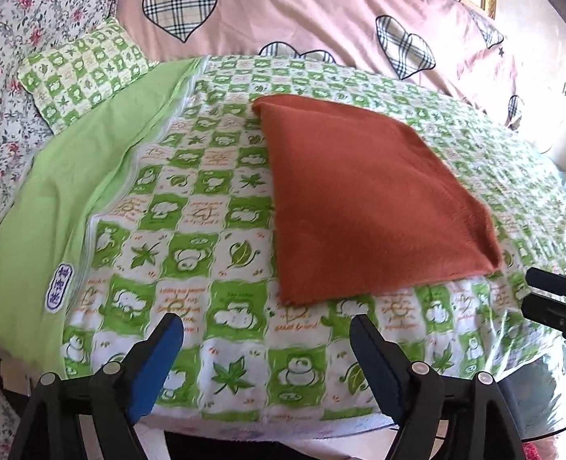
### Give me the depth of the green-and-white checked blanket at x=198, y=235. Measure in cm.
20.0 centimeters.

### Roughly how far is the rust-orange fleece cloth at x=368, y=204 from the spot at pixel x=300, y=178 in the actual scene, in cm?
6.3 centimeters.

### Find the plain green sheet and give the pixel.
x=67, y=204

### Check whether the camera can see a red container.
No.

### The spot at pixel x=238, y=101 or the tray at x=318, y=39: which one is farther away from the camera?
This photo doesn't show any tray.

